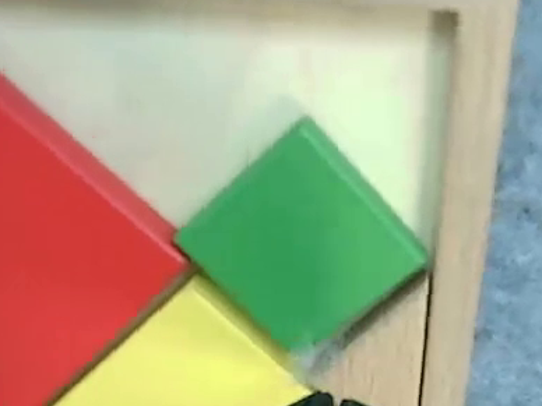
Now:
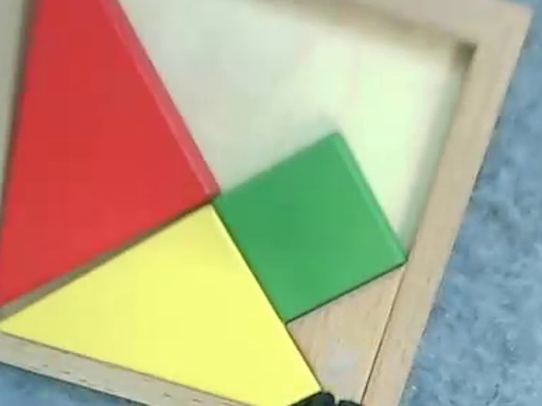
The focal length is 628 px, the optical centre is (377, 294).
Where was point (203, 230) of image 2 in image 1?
[190, 312]
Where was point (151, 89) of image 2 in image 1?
[74, 175]
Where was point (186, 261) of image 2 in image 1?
[179, 353]
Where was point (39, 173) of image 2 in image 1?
out of view
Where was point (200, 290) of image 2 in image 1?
[204, 380]
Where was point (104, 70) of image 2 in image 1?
[10, 166]
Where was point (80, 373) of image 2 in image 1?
out of view
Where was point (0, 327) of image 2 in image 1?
out of view
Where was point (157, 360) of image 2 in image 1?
out of view
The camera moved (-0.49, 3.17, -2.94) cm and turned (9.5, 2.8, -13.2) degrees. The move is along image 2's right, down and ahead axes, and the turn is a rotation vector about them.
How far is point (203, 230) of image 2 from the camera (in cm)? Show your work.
In image 1: (190, 312)
Lens distortion: small
Without the rotation = (190, 312) rotated by (-9.5, -2.8, 13.2) degrees = (142, 369)
Shift in y = 369 − 230 = 139 px
Pixels from centre = 369 − 294 = 75 px
Depth = (focal length × move down − pixels from centre × move ahead) / shift = (628 × 3.17 − 75 × (-2.94)) / 139 = (1990.76 − (-220.5)) / 139 = 2211.26 / 139 = 15.9 cm
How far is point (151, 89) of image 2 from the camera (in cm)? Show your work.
In image 1: (74, 175)
Lens distortion: small
Without the rotation = (74, 175) rotated by (-9.5, -2.8, 13.2) degrees = (68, 209)
Shift in y = 209 − 89 = 120 px
Pixels from centre = 209 − 294 = -85 px
Depth = (focal length × move down − pixels from centre × move ahead) / shift = (628 × 3.17 − (-85) × (-2.94)) / 120 = (1990.76 − 249.9) / 120 = 1740.86 / 120 = 14.5 cm
